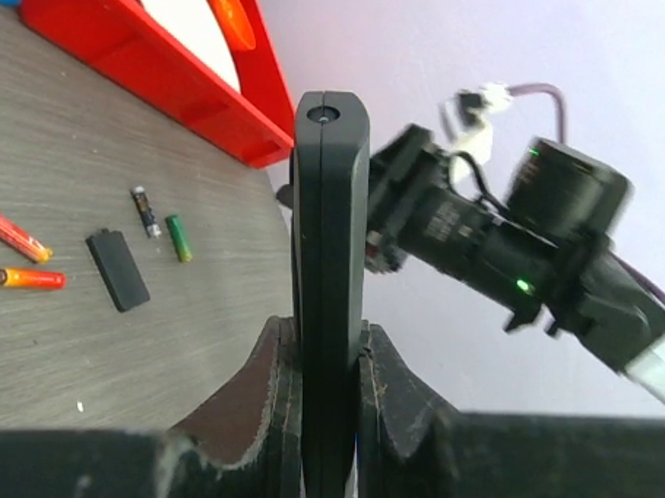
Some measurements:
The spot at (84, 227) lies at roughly 394mm from the camera.
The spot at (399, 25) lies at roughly 854mm from the camera.
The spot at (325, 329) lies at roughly 103mm from the camera.
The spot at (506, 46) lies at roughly 817mm from the camera.
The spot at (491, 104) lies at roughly 444mm from the camera.
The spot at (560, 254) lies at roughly 388mm from the camera.
